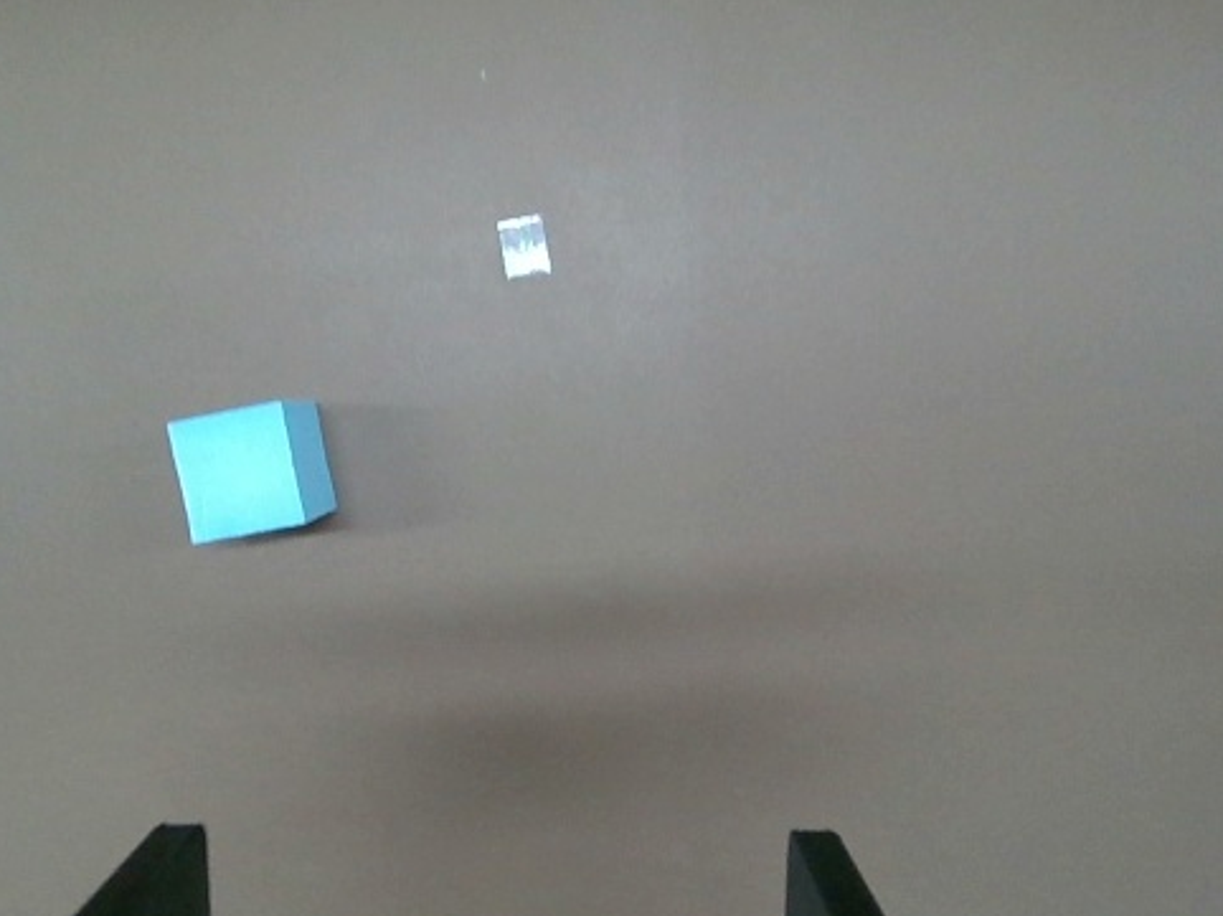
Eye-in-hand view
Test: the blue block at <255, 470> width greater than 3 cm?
yes

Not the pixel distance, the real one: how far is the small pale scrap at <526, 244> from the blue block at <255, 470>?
187 mm

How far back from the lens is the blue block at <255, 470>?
492 mm

